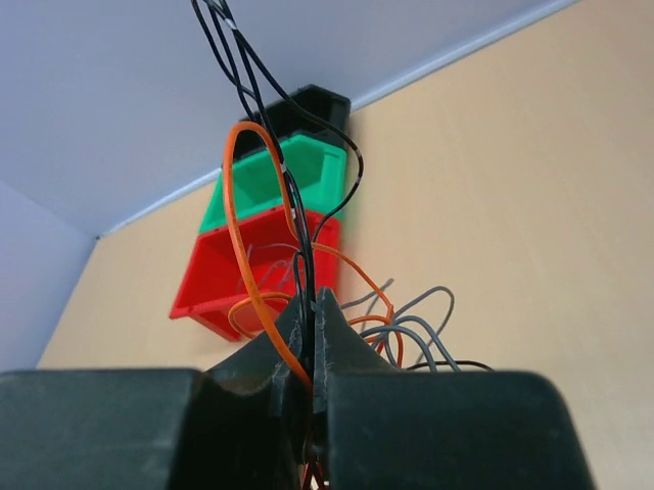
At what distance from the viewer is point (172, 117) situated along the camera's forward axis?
71.6 centimetres

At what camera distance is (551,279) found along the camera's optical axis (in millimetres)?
327

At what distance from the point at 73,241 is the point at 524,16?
0.935 m

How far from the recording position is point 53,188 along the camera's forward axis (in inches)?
34.16

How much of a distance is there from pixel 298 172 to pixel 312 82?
0.176 metres

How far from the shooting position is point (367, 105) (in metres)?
0.623

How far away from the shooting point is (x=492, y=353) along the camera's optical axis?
31.8cm

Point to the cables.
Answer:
(309, 267)

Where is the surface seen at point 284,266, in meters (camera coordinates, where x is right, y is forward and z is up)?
(-0.055, 0.504, -0.024)

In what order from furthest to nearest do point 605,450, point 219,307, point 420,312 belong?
point 219,307, point 420,312, point 605,450

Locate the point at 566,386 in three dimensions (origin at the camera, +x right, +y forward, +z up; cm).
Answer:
(16.6, 28.0, -9.7)

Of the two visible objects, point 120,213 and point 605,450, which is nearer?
point 605,450

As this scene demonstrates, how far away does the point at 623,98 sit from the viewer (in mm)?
388

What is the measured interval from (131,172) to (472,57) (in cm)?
67.2

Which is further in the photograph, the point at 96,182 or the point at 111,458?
the point at 96,182

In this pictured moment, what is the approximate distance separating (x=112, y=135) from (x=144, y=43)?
216 mm

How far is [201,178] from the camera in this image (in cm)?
77.2

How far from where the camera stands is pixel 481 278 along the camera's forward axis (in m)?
0.359
